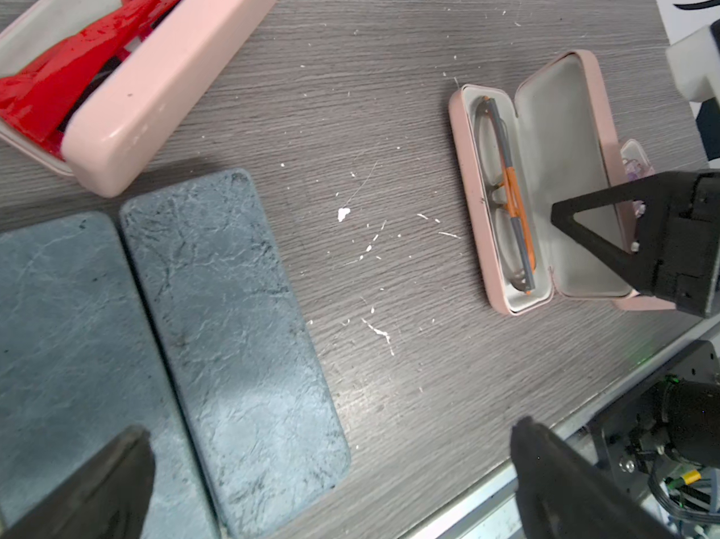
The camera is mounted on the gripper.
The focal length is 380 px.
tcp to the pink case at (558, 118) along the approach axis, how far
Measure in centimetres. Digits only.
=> 22.1
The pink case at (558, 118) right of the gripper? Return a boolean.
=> True
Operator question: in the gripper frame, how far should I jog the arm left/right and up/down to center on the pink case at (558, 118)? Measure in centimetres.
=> right: 16.9, up: 3.3
